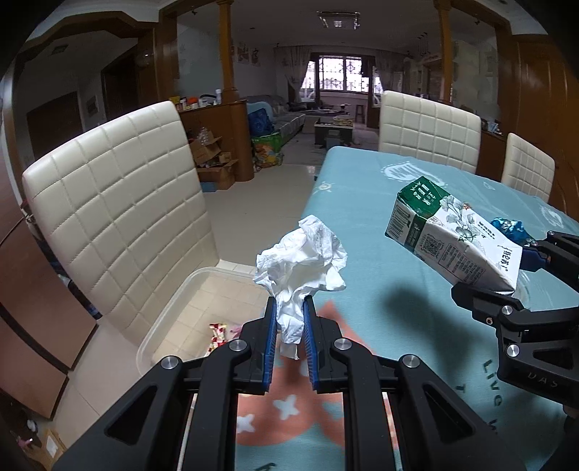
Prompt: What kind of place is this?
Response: A home dining area

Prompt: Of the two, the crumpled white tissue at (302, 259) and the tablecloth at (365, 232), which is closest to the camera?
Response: The crumpled white tissue

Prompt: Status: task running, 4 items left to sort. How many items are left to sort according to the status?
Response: 4 items

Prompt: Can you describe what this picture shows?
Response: A black robot gripper holds a crumpled white tissue near a white bin beside a table with a blue cover, while another gripper at the right holds a white and green box, with a living area in the background.

